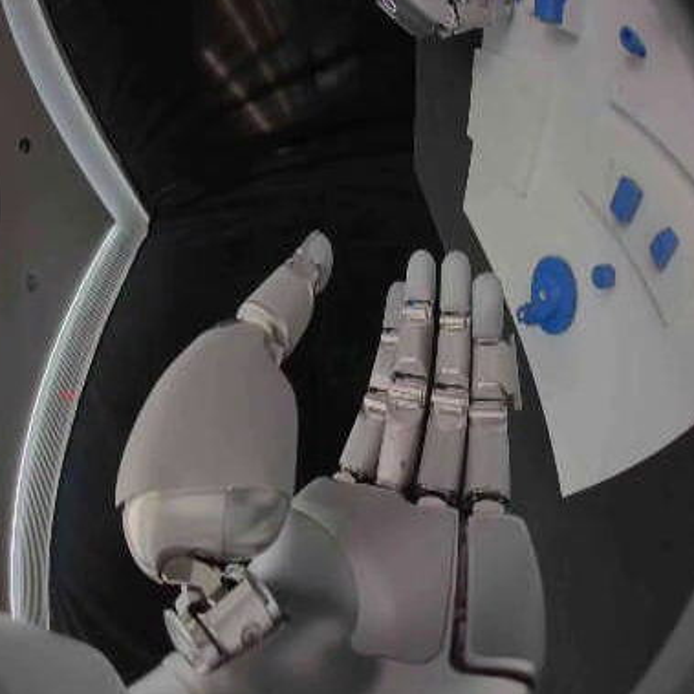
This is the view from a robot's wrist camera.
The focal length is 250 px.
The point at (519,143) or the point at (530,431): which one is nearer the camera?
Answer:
point at (519,143)
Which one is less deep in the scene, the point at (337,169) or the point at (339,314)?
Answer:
point at (339,314)
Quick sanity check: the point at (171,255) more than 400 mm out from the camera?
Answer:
Yep.
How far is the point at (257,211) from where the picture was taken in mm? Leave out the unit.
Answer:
1059
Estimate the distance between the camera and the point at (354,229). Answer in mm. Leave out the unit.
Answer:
924
